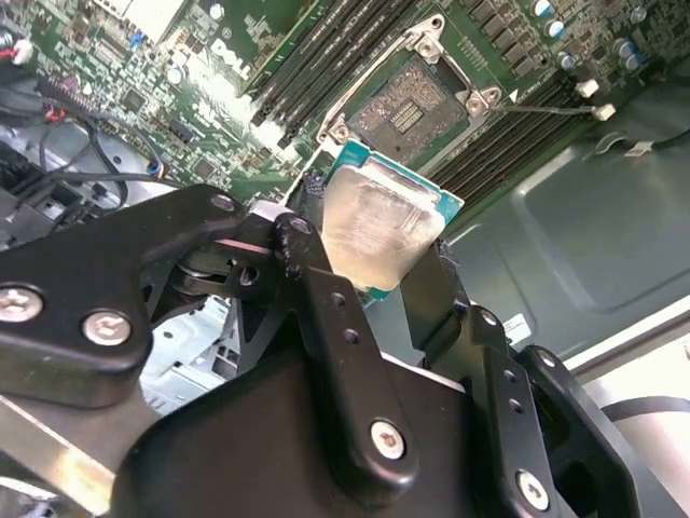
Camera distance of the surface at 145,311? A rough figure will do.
0.07 m from the camera.

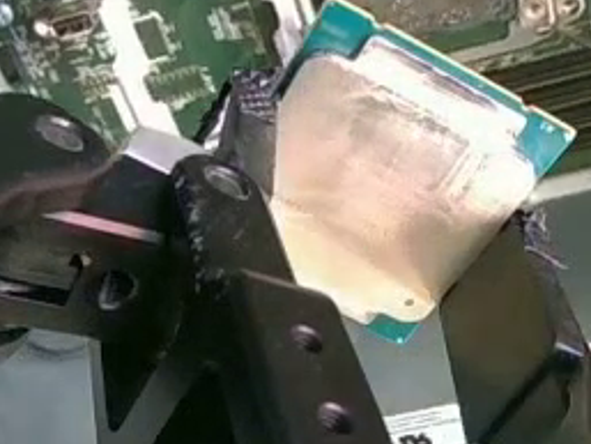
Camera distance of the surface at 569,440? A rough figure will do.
0.11 m from the camera.

